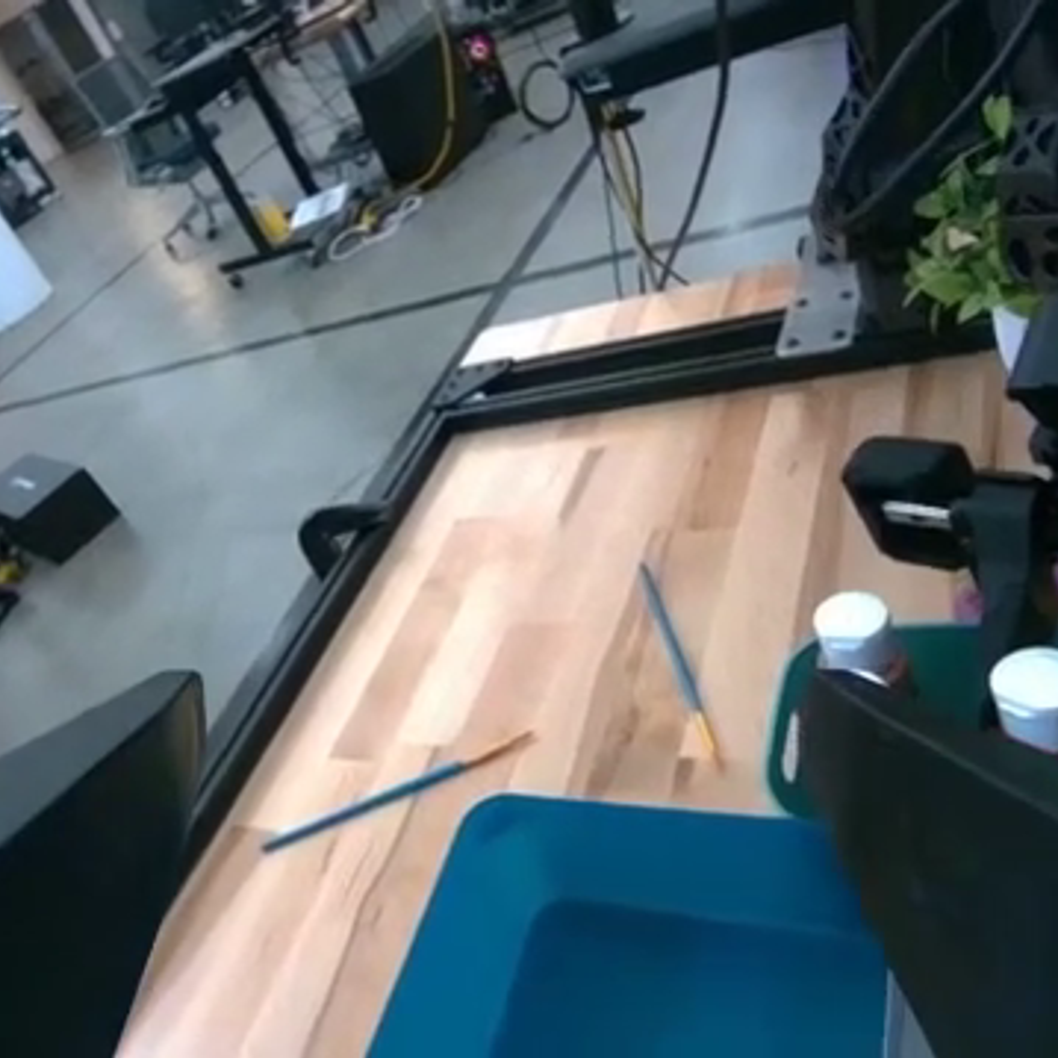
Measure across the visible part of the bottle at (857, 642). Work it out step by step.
Real size ≈ 3.0 cm
Endpoints: (817, 642), (900, 642)
Size in pixels = 900 - 817 = 83 px
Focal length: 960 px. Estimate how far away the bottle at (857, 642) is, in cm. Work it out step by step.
Distance = focal length * real size / size in pixels = 960 * 3.0 / 83 = 34.7 cm
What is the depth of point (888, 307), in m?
0.622
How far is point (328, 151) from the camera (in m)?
5.222
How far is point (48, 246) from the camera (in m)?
5.837
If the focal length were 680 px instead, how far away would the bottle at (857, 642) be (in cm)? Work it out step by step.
Distance = focal length * real size / size in pixels = 680 * 3.0 / 83 = 24.6 cm
